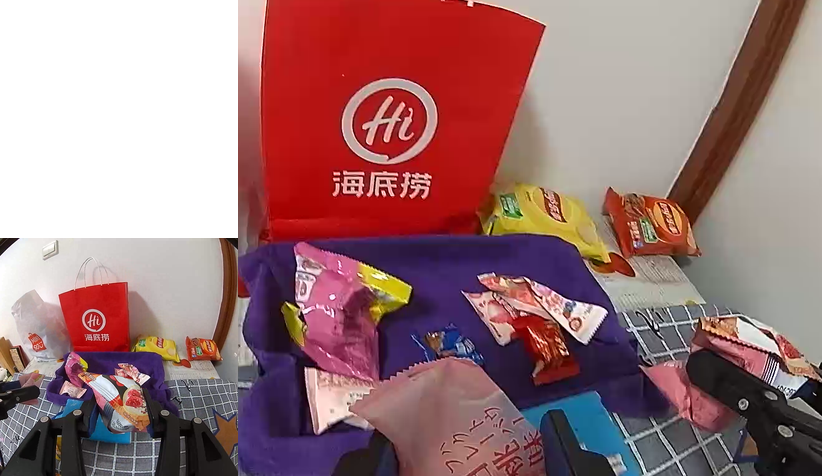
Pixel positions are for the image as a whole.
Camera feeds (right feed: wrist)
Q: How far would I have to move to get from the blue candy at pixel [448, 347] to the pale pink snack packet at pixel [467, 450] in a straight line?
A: around 8.5 in
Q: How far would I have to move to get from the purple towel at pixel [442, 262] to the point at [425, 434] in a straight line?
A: around 12.2 in
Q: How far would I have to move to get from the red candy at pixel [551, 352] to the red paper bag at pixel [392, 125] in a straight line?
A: around 9.7 in
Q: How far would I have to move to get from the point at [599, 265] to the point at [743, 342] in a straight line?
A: around 15.4 in
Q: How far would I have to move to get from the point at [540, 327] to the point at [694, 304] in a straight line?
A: around 11.9 in
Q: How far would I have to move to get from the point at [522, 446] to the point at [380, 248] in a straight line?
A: around 12.0 in
